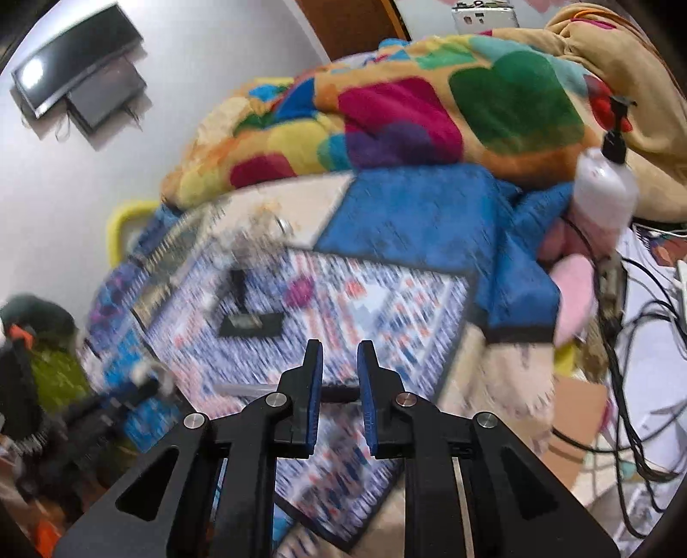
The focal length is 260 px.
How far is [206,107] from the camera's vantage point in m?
1.206

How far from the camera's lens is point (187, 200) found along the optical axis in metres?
0.522

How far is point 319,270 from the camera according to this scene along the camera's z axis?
0.205 meters

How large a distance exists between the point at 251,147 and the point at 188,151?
0.378 meters

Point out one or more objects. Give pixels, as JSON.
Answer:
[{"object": "white pump bottle", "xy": [606, 189]}]

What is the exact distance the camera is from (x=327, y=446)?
0.419ft

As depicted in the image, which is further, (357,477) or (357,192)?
(357,192)

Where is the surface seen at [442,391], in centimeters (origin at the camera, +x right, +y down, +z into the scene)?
(5.4, 5.4, 11.9)

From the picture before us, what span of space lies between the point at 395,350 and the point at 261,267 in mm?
151

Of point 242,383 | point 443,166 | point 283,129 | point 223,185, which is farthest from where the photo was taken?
point 223,185

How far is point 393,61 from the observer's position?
0.267 meters

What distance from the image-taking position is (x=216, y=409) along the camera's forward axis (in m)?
0.174

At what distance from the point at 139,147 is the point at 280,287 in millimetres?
1392

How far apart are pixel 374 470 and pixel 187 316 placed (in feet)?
0.797

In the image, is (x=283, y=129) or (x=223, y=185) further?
(x=223, y=185)

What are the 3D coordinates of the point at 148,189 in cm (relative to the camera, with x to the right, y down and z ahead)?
(-95.9, -48.9, 104.4)

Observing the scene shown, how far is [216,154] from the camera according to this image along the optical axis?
45.9cm

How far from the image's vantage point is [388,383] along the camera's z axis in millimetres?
84
